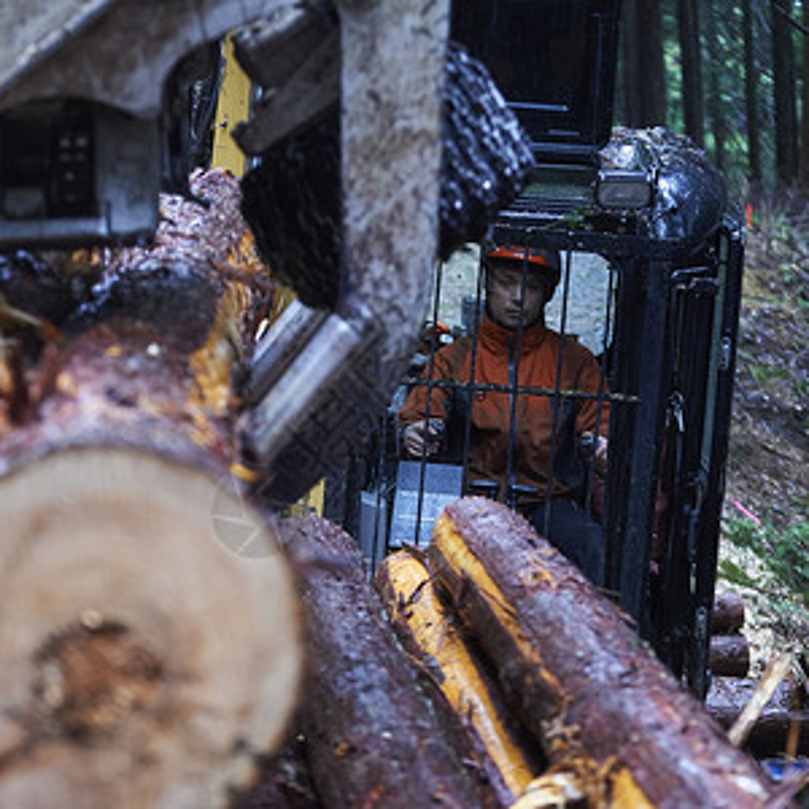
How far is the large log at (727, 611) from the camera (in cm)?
619.9
